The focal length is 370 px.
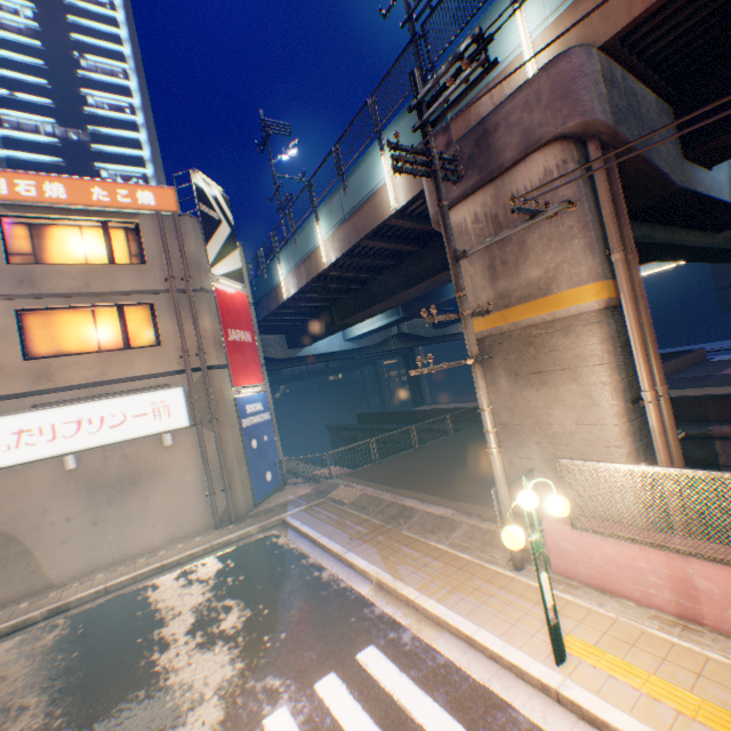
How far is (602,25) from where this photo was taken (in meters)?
6.64

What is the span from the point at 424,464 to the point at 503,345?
808cm

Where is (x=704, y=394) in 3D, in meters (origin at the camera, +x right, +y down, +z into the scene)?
(16.14, 1.39, 17.42)

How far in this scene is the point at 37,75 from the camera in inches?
1390

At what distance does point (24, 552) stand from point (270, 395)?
9574 millimetres

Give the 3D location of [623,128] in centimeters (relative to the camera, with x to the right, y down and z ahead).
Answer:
(484, -446, 688)

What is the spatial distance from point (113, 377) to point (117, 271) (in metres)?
3.70

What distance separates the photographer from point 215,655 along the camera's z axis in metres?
6.70

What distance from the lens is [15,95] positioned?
112 feet

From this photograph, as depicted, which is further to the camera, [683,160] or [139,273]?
[139,273]

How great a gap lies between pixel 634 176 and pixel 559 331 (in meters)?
3.87

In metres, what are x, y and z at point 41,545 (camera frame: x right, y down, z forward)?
(-9.50, 5.28, 10.72)

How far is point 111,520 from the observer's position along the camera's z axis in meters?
11.7

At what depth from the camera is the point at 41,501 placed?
35.6ft

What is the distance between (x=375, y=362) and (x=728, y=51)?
7120cm

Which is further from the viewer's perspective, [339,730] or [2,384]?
[2,384]

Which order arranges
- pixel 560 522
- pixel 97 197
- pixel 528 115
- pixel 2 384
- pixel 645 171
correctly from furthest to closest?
1. pixel 97 197
2. pixel 2 384
3. pixel 645 171
4. pixel 528 115
5. pixel 560 522

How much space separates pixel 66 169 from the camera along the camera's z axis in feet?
117

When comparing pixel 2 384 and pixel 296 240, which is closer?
pixel 2 384

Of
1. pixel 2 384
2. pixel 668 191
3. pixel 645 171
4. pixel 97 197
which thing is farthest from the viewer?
pixel 97 197

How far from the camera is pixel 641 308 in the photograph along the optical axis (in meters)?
7.04

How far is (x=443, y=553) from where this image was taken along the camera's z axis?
8.20 meters

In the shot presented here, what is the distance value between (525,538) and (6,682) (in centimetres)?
1069
